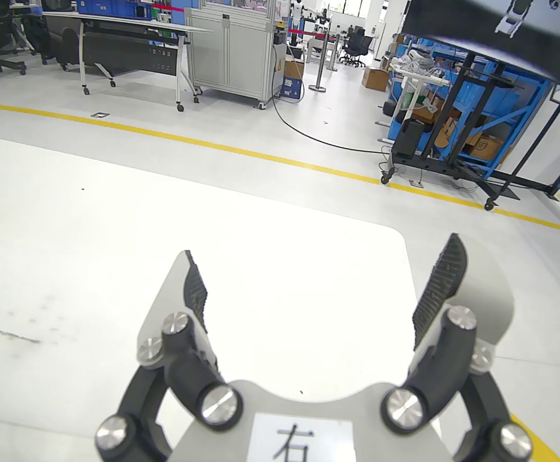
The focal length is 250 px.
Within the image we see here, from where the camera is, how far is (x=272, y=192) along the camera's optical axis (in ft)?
6.211

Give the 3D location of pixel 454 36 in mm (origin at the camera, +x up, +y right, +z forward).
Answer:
(1329, 1178, 1517)

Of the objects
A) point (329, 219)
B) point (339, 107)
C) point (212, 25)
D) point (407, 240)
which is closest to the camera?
point (329, 219)

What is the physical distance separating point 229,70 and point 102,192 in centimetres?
328.3

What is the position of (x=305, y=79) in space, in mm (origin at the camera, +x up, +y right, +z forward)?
(2988, 516, 4840)

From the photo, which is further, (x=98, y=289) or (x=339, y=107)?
(x=339, y=107)

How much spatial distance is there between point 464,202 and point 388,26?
225.05 inches

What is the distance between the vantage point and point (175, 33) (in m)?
2.676

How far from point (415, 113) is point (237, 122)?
2018 mm

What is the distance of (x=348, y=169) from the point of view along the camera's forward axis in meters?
2.331

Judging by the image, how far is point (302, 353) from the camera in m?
0.287

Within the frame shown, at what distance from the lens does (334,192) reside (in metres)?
1.988

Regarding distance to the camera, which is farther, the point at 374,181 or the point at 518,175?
the point at 518,175

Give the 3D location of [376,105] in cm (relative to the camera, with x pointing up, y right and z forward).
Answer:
(225.5, 174.3, 429.8)

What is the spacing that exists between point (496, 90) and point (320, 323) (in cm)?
298.7

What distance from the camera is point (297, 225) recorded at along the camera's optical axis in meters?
0.446

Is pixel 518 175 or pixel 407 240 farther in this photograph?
pixel 518 175

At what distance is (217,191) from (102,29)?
3.491 m

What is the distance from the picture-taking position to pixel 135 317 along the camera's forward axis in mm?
297

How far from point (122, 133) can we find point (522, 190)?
160.29 inches

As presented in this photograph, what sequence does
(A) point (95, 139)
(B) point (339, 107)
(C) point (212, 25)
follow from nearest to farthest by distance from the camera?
(A) point (95, 139) → (C) point (212, 25) → (B) point (339, 107)

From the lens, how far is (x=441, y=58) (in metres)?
3.542

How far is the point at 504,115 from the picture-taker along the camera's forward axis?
85.19 inches
